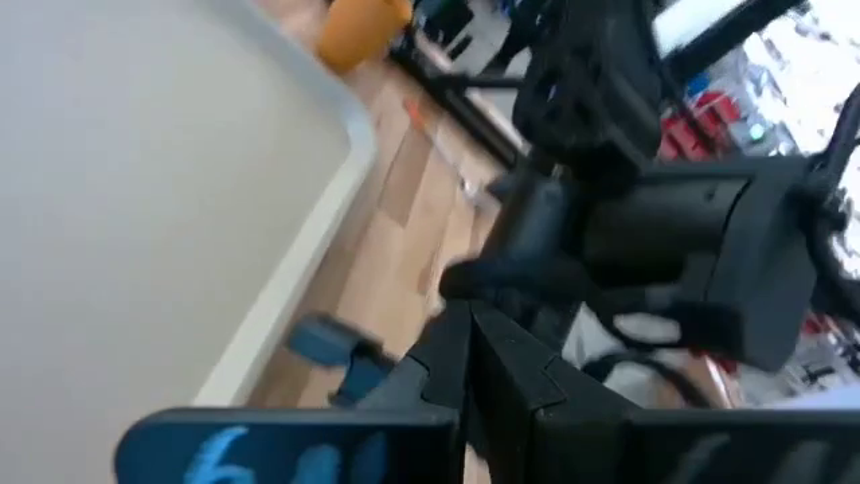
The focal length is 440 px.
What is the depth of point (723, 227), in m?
0.152
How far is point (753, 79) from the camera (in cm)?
474.2
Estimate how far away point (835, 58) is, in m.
4.339
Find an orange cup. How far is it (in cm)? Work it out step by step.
Position in the image: (363, 27)
Edge pixels: (316, 38), (394, 38)
Apparent size = 394 − 316 = 78 px
True size ≈ 9.2 cm
Depth = focal length × true size ÷ apparent size = 440 × 9.2 ÷ 78 = 51.9 cm
